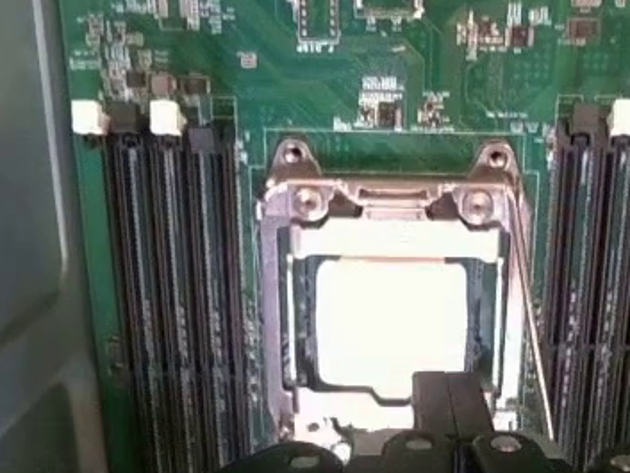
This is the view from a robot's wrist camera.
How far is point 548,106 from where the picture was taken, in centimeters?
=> 18.0
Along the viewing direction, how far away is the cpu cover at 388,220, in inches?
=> 7.5
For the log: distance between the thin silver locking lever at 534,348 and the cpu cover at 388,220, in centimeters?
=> 5.8
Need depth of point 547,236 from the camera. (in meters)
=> 0.189
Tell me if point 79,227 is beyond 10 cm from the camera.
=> Yep
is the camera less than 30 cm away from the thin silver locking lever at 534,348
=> Yep
